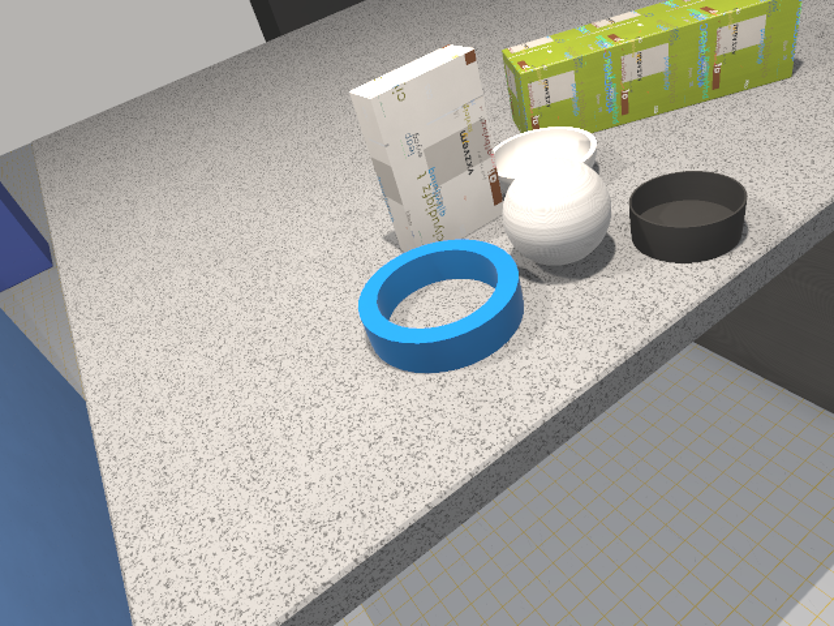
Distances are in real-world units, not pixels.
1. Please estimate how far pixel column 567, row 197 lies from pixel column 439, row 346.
4 inches
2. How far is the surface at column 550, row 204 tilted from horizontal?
50°
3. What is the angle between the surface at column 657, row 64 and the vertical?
0°
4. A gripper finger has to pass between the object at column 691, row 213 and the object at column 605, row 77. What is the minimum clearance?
6 inches
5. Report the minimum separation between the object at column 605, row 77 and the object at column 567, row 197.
5 inches
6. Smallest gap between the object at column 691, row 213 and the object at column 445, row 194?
4 inches
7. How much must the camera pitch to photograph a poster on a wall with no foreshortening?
38°
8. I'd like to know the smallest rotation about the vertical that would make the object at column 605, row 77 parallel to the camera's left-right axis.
5°
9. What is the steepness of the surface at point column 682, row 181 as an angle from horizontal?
89°
